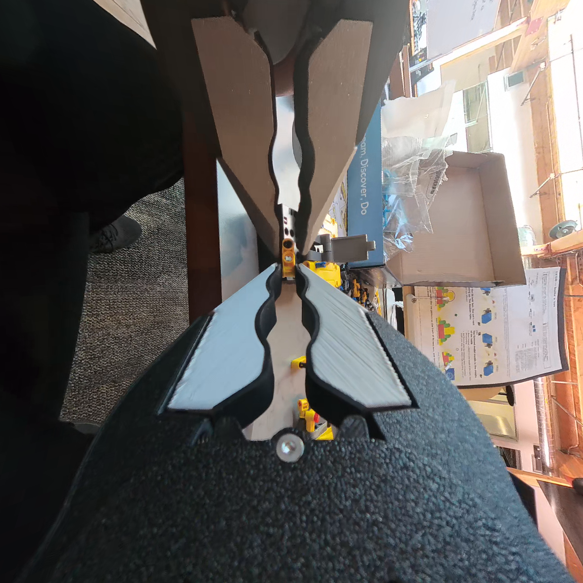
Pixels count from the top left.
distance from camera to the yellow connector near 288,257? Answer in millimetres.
143 millimetres.
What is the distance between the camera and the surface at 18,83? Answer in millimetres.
Roughly 157 millimetres from the viewpoint.
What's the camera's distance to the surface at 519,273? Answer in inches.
Roughly 20.7 inches from the viewpoint.
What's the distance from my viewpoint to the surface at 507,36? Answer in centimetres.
468.7 centimetres from the camera.
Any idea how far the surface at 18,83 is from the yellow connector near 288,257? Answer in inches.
About 8.2 inches.
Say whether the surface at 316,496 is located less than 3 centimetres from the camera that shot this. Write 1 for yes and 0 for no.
0
